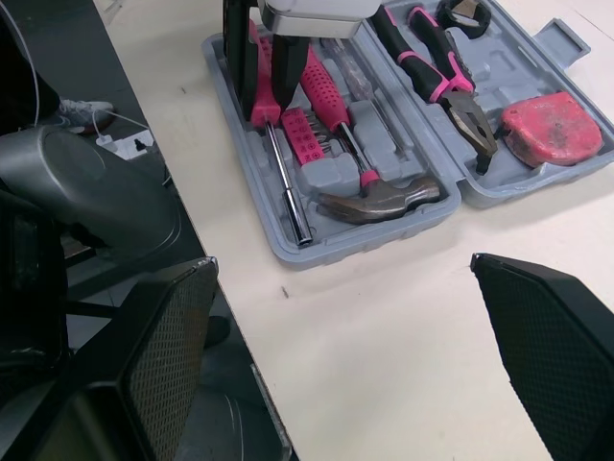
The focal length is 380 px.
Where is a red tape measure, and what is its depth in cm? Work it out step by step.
Location: (552, 128)
Edge pixels: (503, 141), (594, 122)
Apparent size = sqrt((594 - 503)^2 + (141 - 122)^2) = 93 px
Real size ≈ 6.2 cm
Depth = focal length * real size / apparent size = 380 * 6.2 / 93 = 25.3 cm
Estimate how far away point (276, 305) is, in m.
0.213
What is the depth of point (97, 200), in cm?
34.3
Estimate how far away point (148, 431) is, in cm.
6.2
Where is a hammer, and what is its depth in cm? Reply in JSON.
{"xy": [379, 204], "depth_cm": 22.9}
